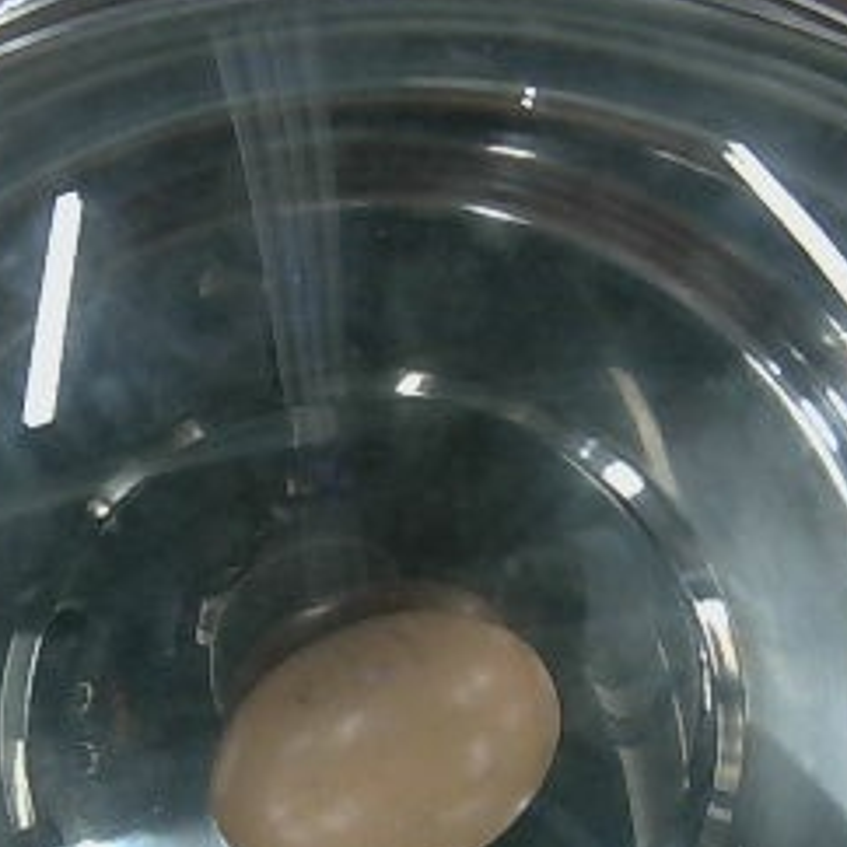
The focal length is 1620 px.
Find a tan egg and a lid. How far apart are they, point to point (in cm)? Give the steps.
Tan egg: pixel (390, 747), depth: about 26.2 cm
Lid: pixel (645, 418), depth: about 26.5 cm
Offset across the image: about 6.8 cm
Depth offset = 26.5 - 26.2 = 0.3 cm
Straight-line distance = sqrt(offset across the image^2 + depth offset^2) = sqrt(6.8^2 + 0.3^2) = 6.8 cm
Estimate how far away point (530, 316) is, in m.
0.25
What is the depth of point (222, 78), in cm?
18.6
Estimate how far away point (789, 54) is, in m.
0.18
